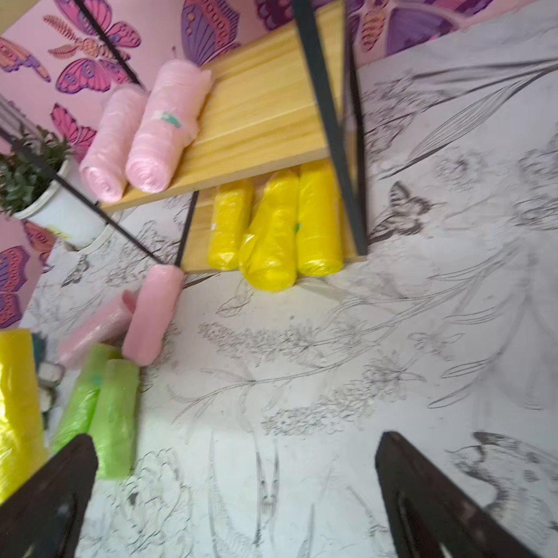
Should a centred tool travel away from or towards the right side of the frame to grab the stray pink roll near (x=104, y=161)?
Answer:
away from
Of two statements, 'the green roll near (x=76, y=419) is left of the centre' and 'the green roll near (x=76, y=419) is right of the centre', which is true, the second or the first?
Answer:
the first
Would shifting the gripper to the right, as the camera sees it, shrink its sideways misalignment with the green roll near (x=76, y=419)?
Answer:
no
